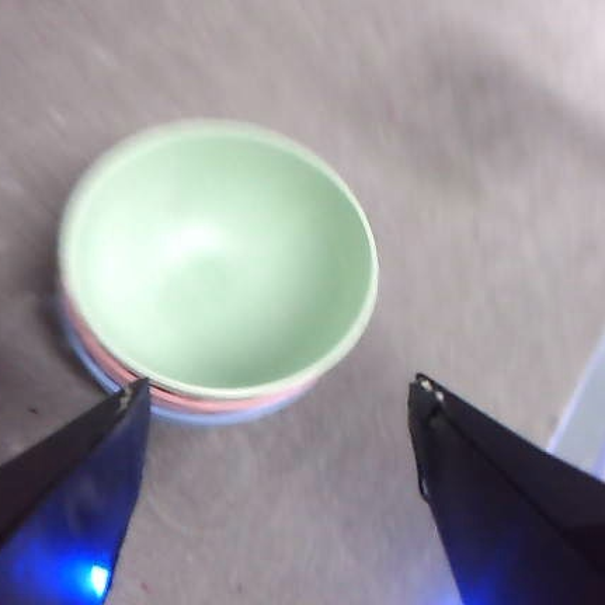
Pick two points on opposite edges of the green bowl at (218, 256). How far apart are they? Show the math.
Actual size ~ 14.9 cm
Opposite edges: (59, 272), (378, 272)
Size in the image = 378 - 59 = 319 px
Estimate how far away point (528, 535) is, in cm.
5.6
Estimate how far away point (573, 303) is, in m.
0.495
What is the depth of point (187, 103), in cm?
50.4
